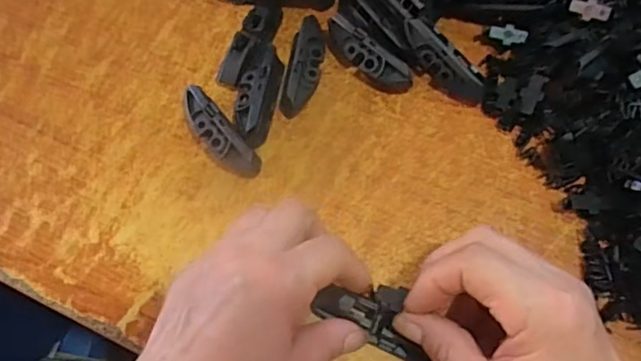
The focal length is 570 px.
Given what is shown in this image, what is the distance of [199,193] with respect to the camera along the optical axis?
0.36 m

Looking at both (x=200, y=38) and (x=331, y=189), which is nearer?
(x=331, y=189)

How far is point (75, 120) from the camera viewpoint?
0.38m

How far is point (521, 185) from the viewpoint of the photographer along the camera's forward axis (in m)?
0.37

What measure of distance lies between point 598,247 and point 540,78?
0.12m

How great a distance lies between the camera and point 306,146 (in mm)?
373

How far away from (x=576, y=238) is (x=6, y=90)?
38.2 centimetres

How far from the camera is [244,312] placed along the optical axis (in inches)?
9.81

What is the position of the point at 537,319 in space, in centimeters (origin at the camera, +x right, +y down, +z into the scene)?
(9.1, 5.8, 24.1)

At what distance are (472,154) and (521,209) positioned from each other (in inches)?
1.83

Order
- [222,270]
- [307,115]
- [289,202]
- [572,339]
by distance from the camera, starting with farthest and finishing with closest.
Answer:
1. [307,115]
2. [289,202]
3. [222,270]
4. [572,339]

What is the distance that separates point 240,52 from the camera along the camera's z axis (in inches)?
15.04

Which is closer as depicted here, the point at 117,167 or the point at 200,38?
the point at 117,167

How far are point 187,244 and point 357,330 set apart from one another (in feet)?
0.38

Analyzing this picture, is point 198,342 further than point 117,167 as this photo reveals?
No

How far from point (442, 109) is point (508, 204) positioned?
7.7 centimetres

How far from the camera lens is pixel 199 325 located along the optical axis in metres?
0.25

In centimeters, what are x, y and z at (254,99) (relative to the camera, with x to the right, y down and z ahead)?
(-4.2, -5.2, 36.5)

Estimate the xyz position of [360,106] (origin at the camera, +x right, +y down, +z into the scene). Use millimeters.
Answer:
(27, -50, 387)

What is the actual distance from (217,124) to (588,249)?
237 mm

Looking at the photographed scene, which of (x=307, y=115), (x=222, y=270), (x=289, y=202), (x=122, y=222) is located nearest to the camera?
(x=222, y=270)

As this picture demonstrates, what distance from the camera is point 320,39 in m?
0.39

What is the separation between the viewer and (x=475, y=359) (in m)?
0.27
